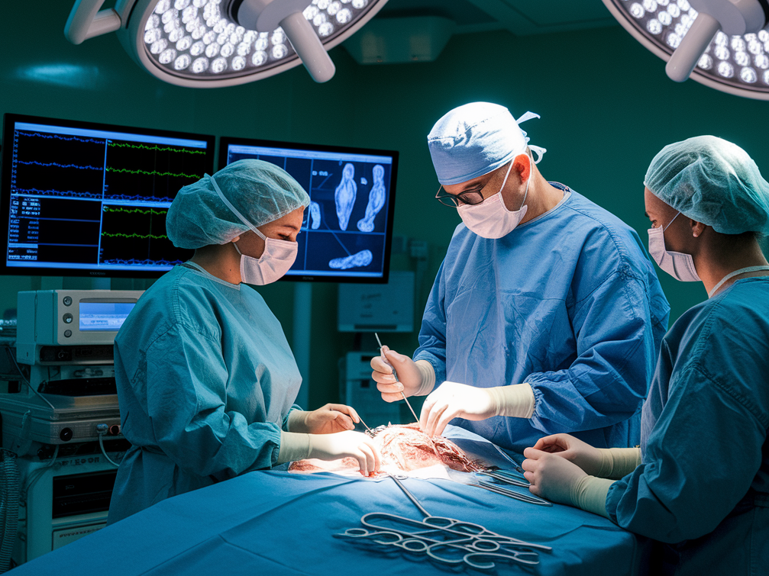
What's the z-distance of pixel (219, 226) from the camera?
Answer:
2077 millimeters, roughly.
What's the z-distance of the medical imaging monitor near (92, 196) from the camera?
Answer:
2756 millimeters, roughly.
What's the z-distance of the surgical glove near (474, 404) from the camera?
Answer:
1946 millimeters, roughly.
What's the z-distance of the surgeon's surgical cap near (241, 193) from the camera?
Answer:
2089 millimeters, roughly.
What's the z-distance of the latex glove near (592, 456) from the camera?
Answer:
1874 millimeters, roughly.
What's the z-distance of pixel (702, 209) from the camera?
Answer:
1734 millimeters, roughly.
